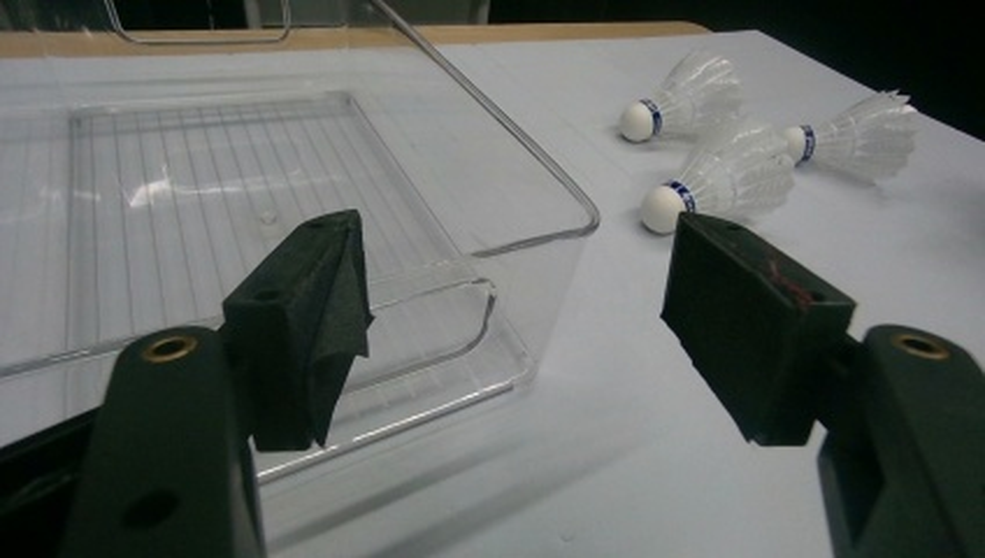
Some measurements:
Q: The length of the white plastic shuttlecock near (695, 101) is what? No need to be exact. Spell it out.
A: eighty-five millimetres
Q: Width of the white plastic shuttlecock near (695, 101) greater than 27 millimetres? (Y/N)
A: Y
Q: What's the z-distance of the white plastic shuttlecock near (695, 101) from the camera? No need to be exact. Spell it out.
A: three hundred forty-five millimetres
